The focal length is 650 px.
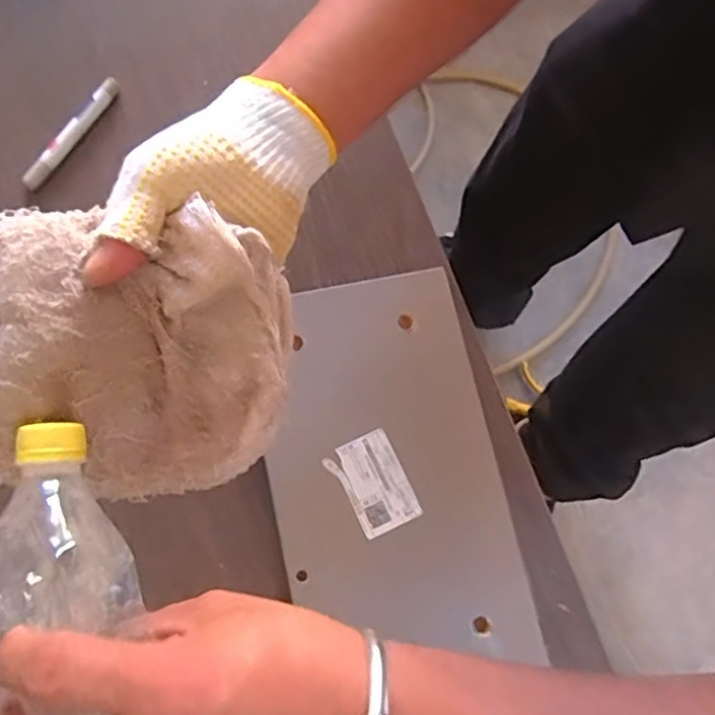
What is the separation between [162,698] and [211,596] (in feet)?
0.19

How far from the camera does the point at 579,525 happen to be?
1.14m

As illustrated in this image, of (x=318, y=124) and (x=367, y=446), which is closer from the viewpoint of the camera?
(x=318, y=124)

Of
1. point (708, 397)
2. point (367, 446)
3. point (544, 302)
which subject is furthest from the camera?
point (544, 302)

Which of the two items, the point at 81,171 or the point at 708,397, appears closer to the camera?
the point at 81,171

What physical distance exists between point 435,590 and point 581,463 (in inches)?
23.00

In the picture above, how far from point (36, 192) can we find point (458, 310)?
31.1cm

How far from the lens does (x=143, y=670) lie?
217 millimetres

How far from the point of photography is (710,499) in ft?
3.92

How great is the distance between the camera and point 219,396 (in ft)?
1.06

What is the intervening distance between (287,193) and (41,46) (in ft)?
0.96

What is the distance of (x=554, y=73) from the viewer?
2.075ft

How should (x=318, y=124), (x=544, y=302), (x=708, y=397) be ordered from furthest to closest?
(x=544, y=302) → (x=708, y=397) → (x=318, y=124)

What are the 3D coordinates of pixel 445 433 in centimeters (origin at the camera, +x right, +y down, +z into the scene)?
(5.5, 4.9, 45.1)

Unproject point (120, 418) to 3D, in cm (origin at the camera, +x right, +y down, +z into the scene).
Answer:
(-11.7, 3.0, 30.8)

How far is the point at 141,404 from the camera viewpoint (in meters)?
0.31

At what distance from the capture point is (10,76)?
0.45 meters

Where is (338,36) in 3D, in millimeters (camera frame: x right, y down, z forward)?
(-10, -166, 325)

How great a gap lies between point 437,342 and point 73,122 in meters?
0.30

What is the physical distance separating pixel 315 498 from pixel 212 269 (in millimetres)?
198

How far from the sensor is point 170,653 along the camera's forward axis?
22.9 centimetres

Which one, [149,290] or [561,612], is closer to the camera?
[149,290]

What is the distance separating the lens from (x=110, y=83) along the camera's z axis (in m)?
0.44
